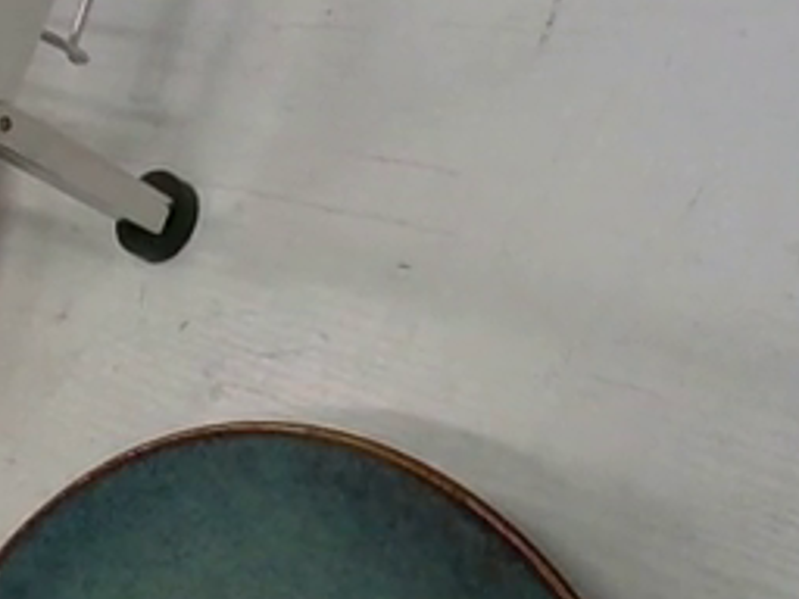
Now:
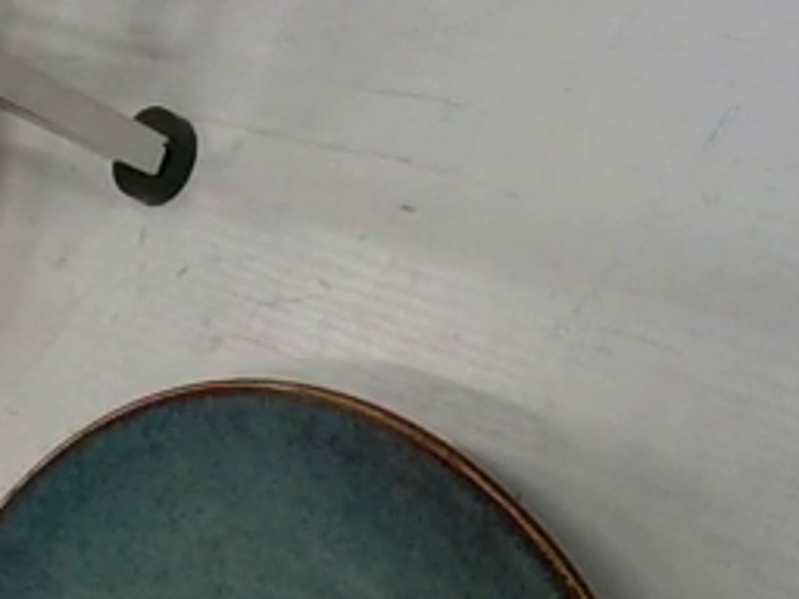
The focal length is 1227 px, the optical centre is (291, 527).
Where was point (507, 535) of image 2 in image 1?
[510, 563]
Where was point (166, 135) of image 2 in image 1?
[171, 197]
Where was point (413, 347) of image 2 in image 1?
[410, 395]
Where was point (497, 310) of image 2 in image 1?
[491, 360]
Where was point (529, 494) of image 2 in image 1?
[523, 531]
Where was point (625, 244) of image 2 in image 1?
[612, 299]
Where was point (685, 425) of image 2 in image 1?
[671, 465]
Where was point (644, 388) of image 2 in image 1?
[632, 431]
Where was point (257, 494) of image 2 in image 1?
[262, 531]
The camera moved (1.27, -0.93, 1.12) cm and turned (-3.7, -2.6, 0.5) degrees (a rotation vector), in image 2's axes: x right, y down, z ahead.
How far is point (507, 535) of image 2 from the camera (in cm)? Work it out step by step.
Match in image 1: (510, 563)
Lens distortion: small
Without the rotation = (510, 563) rotated by (3.7, 2.6, -0.5) degrees = (568, 482)
Shift in x = 568 − 507 = 61 px
Pixels from centre = 568 − 291 = 277 px
Depth = (focal length × move right − pixels from centre × move ahead) ÷ shift = (1227 × 1.27 − 277 × 1.12) ÷ 61 = (1558.29 − 310.24) ÷ 61 = 1248.05 ÷ 61 = 20.5 cm
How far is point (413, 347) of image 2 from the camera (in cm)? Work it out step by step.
Match in image 1: (410, 395)
Lens distortion: small
Without the rotation = (410, 395) rotated by (3.7, 2.6, -0.5) degrees = (466, 312)
Shift in x = 466 − 413 = 53 px
Pixels from centre = 466 − 291 = 175 px
Depth = (focal length × move right − pixels from centre × move ahead) ÷ shift = (1227 × 1.27 − 175 × 1.12) ÷ 53 = (1558.29 − 196) ÷ 53 = 1362.29 ÷ 53 = 25.7 cm
